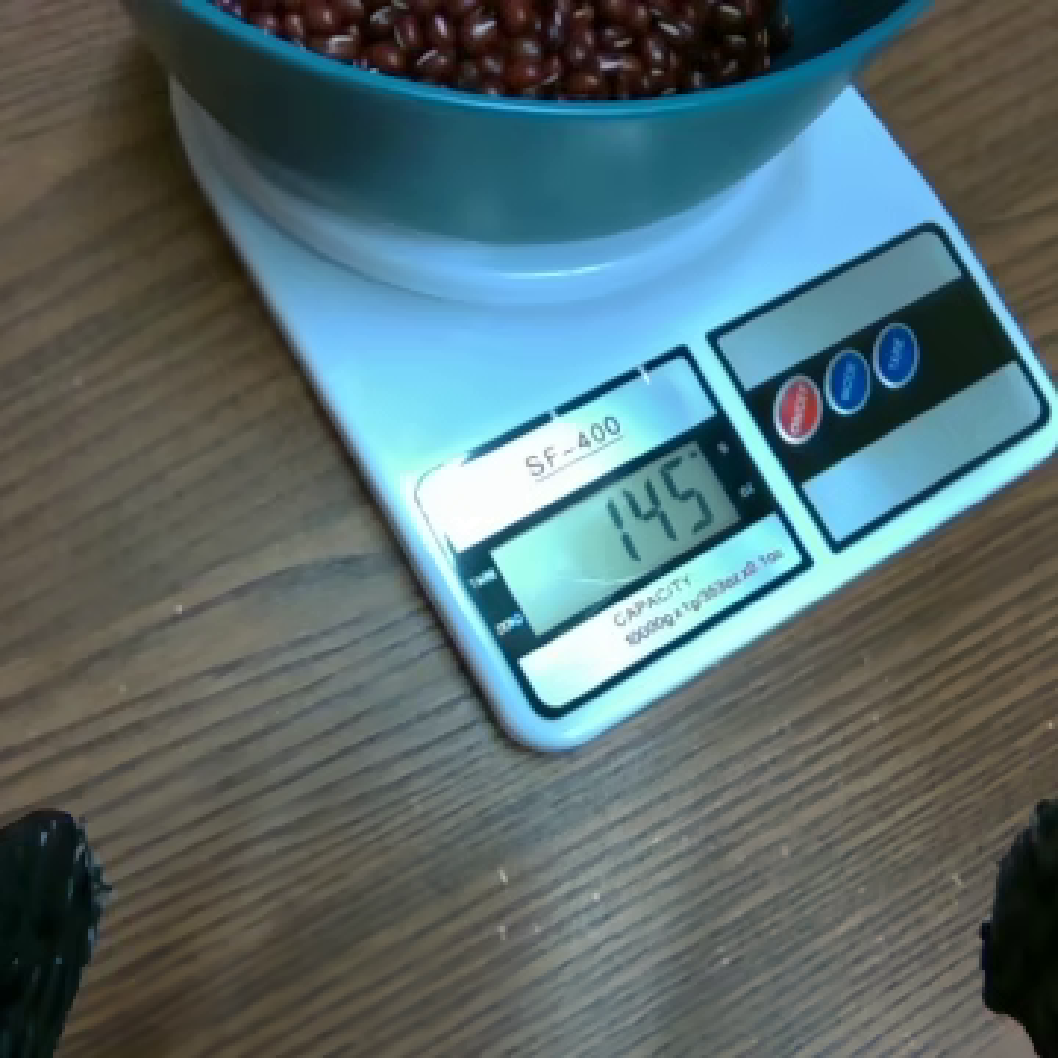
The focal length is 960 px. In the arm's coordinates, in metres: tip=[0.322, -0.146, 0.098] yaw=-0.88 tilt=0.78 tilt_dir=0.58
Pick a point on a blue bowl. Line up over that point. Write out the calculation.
Blue bowl: pixel (418, 157)
Spot straight below the gripper: (499, 857)
Error right in the image ≈ -0.019 m
Error up in the image ≈ 0.099 m
Image right, in the arm's axes = (cos(yaw), sin(yaw)) = (cos(-0.88), sin(-0.88)) = (0.637, -0.771)
Image up, in the arm's axes = (-sin(yaw), cos(yaw)) = (0.771, 0.637)
Move = error right * image right + error up * image up = -0.019 * (0.637, -0.771) + 0.099 * (0.771, 0.637) = (0.064, 0.078) m
Target = tip + move = (0.322, -0.146) + (0.064, 0.078) = (0.386, -0.068) m
Distance to move = sqrt(0.064^2 + 0.078^2) = 0.101 m
Already lined up (within 0.02 m)? 0.101 >= 0.02, so no
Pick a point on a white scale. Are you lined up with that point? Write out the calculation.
White scale: pixel (665, 412)
Spot straight below the gripper: (499, 857)
Error right in the image ≈ 0.032 m
Error up in the image ≈ 0.092 m
Image right, in the arm's axes = (cos(yaw), sin(yaw)) = (cos(-0.88), sin(-0.88)) = (0.637, -0.771)
Image up, in the arm's axes = (-sin(yaw), cos(yaw)) = (0.771, 0.637)
Move = error right * image right + error up * image up = 0.032 * (0.637, -0.771) + 0.092 * (0.771, 0.637) = (0.091, 0.034) m
Target = tip + move = (0.322, -0.146) + (0.091, 0.034) = (0.413, -0.112) m
Distance to move = sqrt(0.091^2 + 0.034^2) = 0.097 m
Lined up (within 0.02 m)? 0.097 >= 0.02, so no
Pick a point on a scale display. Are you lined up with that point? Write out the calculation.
Scale display: pixel (633, 527)
Spot straight below the gripper: (499, 857)
Error right in the image ≈ 0.025 m
Error up in the image ≈ 0.066 m
Image right, in the arm's axes = (cos(yaw), sin(yaw)) = (cos(-0.88), sin(-0.88)) = (0.637, -0.771)
Image up, in the arm's axes = (-sin(yaw), cos(yaw)) = (0.771, 0.637)
Move = error right * image right + error up * image up = 0.025 * (0.637, -0.771) + 0.066 * (0.771, 0.637) = (0.067, 0.023) m
Target = tip + move = (0.322, -0.146) + (0.067, 0.023) = (0.389, -0.123) m
Distance to move = sqrt(0.067^2 + 0.023^2) = 0.071 m
Lined up (within 0.02 m)? 0.071 >= 0.02, so no
